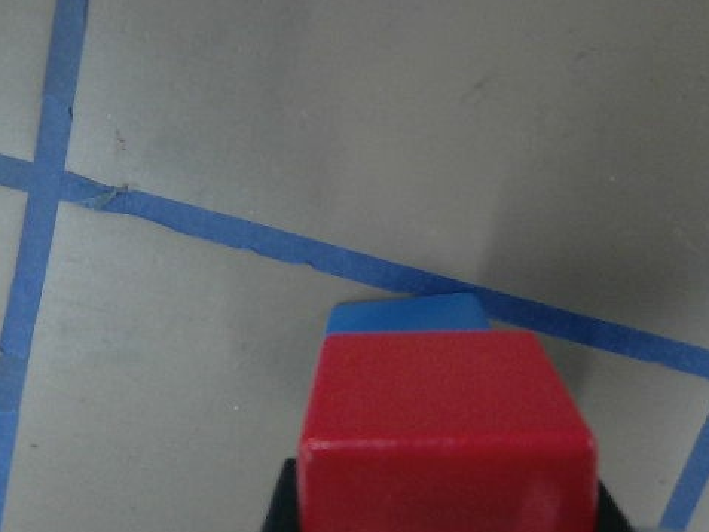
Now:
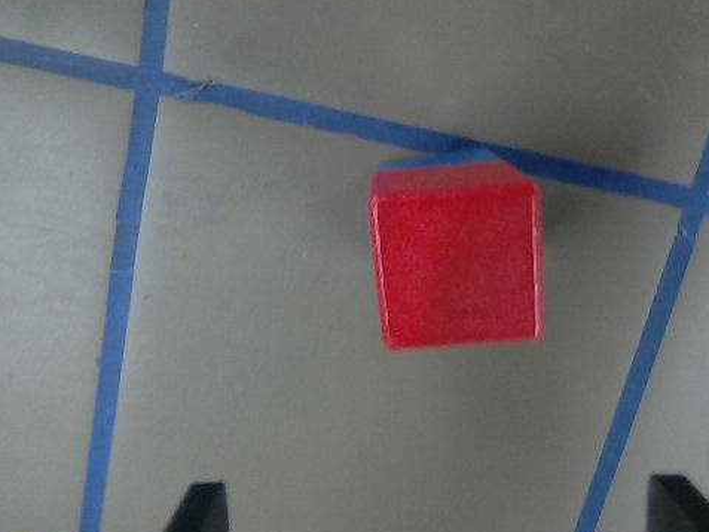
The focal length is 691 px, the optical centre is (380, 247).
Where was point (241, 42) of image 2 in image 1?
[167, 141]
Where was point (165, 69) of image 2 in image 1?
[68, 168]
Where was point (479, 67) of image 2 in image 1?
[471, 193]
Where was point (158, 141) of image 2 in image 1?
[55, 257]
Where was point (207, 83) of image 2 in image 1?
[121, 189]
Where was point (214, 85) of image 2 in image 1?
[130, 192]
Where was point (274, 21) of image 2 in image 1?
[210, 118]
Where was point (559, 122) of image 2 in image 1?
[570, 267]
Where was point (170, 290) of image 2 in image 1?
[64, 438]
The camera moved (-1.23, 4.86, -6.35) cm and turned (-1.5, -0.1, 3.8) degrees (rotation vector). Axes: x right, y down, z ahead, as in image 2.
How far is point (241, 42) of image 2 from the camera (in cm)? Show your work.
Same point in image 1: (167, 141)
Lens distortion: small
With the camera's turn undone = (167, 141) rotated by (1.5, 0.1, -3.8) degrees = (160, 137)
Parallax in y = 137 - 42 = 95 px
Pixels from centre = 137 - 247 = -110 px
Depth = (focal length * move down - pixels from centre * move ahead) / parallax = (691 * 4.86 - (-110) * (-6.35)) / 95 = (3358.26 - 698.5) / 95 = 2659.76 / 95 = 28.0 cm
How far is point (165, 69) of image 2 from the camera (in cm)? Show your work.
Same point in image 1: (68, 168)
Lens distortion: small
With the camera's turn undone = (68, 168) rotated by (1.5, 0.1, -3.8) degrees = (63, 171)
Parallax in x = 63 - 165 = -102 px
Pixels from centre = 63 - 380 = -317 px
Depth = (focal length * move right - pixels from centre * move ahead) / parallax = (691 * (-1.23) - (-317) * (-6.35)) / (-102) = (-849.93 - 2012.95) / (-102) = -2862.88 / (-102) = 28.1 cm
